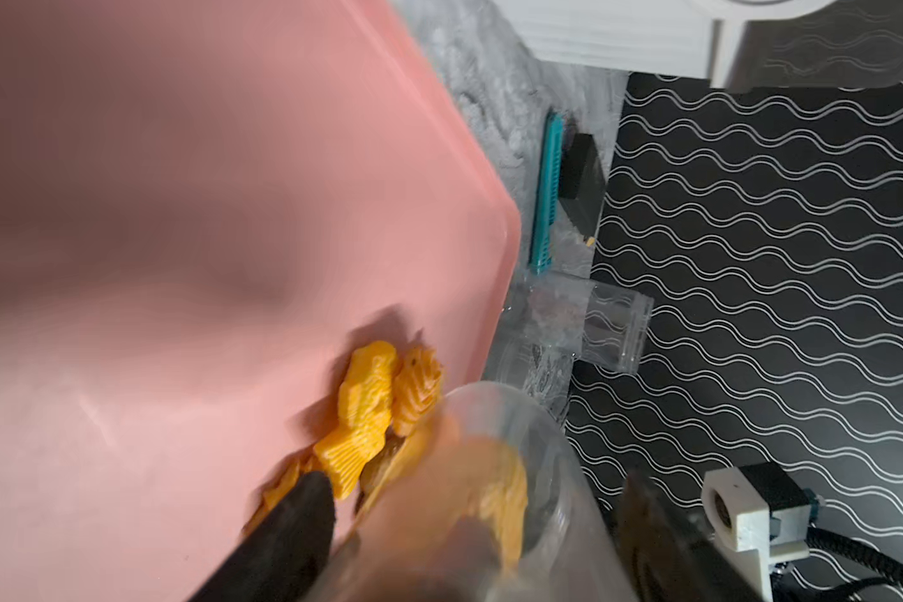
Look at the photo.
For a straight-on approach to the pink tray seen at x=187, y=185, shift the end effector 0.079 metres to the left and 0.052 metres up.
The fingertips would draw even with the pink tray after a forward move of 0.049 metres.
